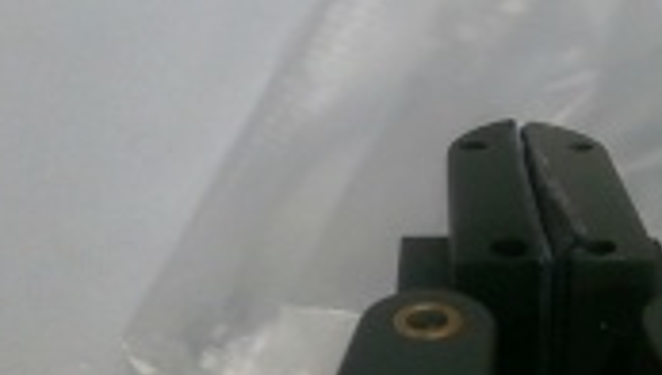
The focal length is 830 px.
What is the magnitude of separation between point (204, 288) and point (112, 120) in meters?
0.029

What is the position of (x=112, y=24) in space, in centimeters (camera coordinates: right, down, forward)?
(-3.3, -2.5, 13.6)

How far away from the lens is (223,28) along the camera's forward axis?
140 mm

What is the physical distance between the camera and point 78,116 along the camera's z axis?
129 mm

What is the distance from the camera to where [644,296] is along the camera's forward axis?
7.7 cm

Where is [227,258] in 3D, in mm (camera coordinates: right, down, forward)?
(-15, 10, 125)

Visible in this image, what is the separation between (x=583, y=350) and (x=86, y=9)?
3.76 inches

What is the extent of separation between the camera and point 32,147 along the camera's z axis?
0.126 metres

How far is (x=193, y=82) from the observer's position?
0.134 metres

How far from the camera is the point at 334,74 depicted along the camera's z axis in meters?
0.141

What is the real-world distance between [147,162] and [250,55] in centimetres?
2.5

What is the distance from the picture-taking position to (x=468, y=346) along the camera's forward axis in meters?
0.071

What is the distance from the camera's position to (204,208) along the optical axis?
0.413 feet

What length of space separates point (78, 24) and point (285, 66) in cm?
3.2

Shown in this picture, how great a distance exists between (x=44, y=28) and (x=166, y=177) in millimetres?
30

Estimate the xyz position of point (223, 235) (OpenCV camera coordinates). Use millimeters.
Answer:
(-15, 7, 126)

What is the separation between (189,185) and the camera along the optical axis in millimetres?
127
